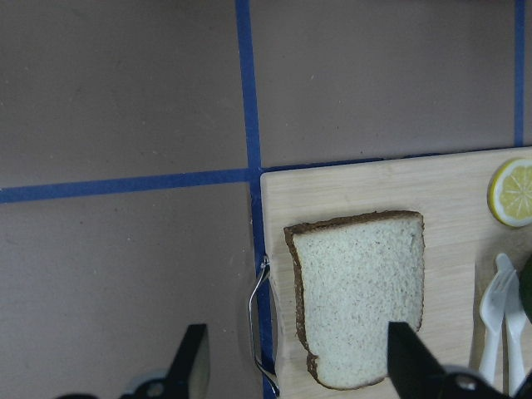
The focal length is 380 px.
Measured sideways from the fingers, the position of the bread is 6 cm to the right.
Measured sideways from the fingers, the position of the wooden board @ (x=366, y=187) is 6 cm to the right.
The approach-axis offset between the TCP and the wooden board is 14 cm.
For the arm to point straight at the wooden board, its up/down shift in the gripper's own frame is 5 cm up.
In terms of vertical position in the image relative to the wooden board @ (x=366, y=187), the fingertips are further down.
